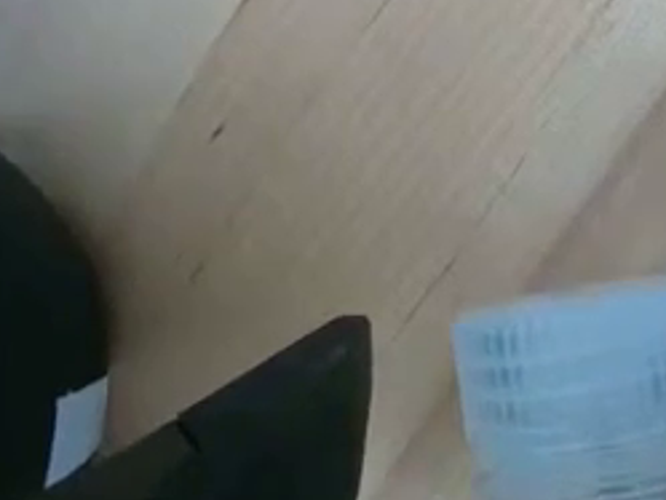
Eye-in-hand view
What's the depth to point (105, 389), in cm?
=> 15 centimetres
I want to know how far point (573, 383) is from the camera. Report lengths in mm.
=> 105 millimetres
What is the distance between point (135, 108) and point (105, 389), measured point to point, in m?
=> 0.05 metres
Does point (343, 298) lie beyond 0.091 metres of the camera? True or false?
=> true
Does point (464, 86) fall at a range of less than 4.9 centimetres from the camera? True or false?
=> false
